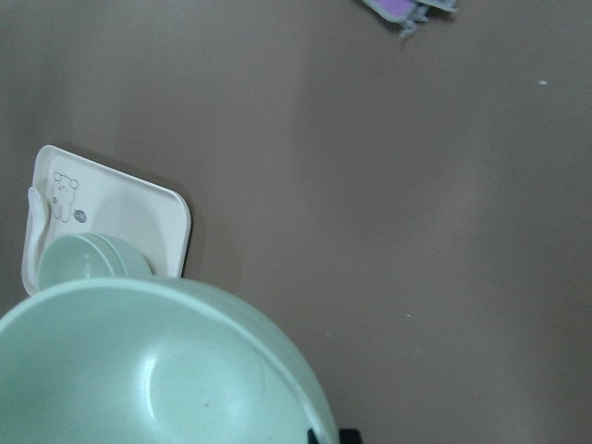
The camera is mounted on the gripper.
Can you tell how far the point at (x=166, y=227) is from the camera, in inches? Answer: Depth: 18.8 in.
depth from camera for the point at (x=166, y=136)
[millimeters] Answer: 478 mm.
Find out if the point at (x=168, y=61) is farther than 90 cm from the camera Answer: No.
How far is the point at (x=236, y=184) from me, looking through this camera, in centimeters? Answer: Estimated at 42.8 cm.
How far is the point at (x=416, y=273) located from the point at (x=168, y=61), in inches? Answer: Approximately 13.8 in.
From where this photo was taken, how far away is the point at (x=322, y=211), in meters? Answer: Its depth is about 0.378 m.
